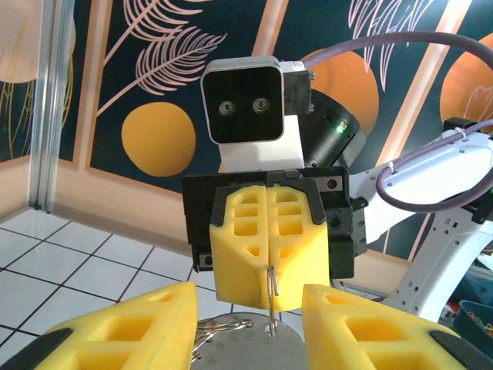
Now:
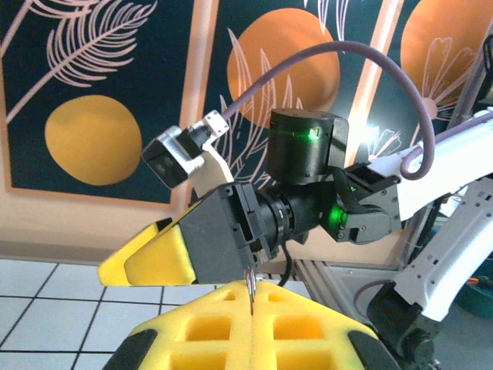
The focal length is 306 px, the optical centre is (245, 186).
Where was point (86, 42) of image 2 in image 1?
[166, 60]
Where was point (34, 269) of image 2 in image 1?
[93, 234]
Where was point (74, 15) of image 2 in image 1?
[161, 39]
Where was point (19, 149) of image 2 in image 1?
[101, 138]
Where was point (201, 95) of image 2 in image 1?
hidden
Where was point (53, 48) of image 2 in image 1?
[141, 62]
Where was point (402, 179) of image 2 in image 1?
moved
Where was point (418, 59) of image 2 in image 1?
[458, 104]
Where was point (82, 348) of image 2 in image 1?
[120, 300]
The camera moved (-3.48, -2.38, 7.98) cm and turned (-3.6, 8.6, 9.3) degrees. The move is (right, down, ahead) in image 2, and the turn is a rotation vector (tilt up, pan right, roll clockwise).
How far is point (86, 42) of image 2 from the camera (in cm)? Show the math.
Match in image 1: (166, 60)
Lens distortion: small
Without the rotation = (166, 60) rotated by (3.6, -8.6, -9.3) degrees = (88, 49)
Disparity in y = 49 - 42 = 7 px, too small to triangulate
Estimated depth ≈ 52.8 cm
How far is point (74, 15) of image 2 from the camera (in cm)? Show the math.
Match in image 1: (161, 39)
Lens distortion: small
Without the rotation = (161, 39) rotated by (3.6, -8.6, -9.3) degrees = (78, 26)
Disparity in y = 26 - 15 = 11 px
Pixels from centre = 26 - 186 = -160 px
Depth = (focal length · move down - pixels from centre · move ahead) / disparity = (306 · (-2.38) - (-160) · 7.98) / 11 = (-728.28 - (-1276.8)) / 11 = 548.52 / 11 = 49.9 cm
